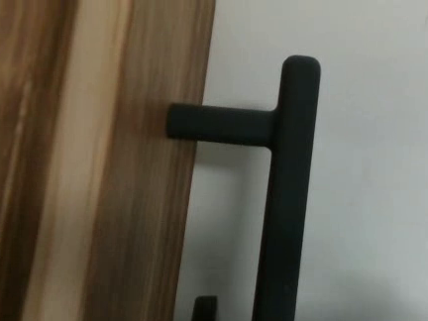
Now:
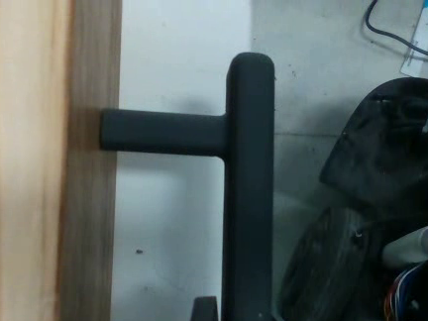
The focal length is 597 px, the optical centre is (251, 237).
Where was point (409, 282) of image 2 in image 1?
out of view
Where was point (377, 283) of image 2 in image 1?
out of view
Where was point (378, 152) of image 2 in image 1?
out of view
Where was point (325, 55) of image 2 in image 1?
out of view
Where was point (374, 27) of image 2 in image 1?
out of view
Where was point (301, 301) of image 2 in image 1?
out of view
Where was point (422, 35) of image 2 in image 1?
out of view
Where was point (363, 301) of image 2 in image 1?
out of view
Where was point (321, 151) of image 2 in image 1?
out of view
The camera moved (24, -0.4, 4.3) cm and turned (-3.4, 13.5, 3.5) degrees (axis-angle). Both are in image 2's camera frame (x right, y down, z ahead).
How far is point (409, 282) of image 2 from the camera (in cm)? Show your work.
Match in image 1: out of view, so can't triangulate
Depth by eye ≈ 58.8 cm
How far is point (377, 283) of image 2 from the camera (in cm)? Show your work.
Match in image 1: out of view, so can't triangulate
Depth by eye ≈ 63.9 cm
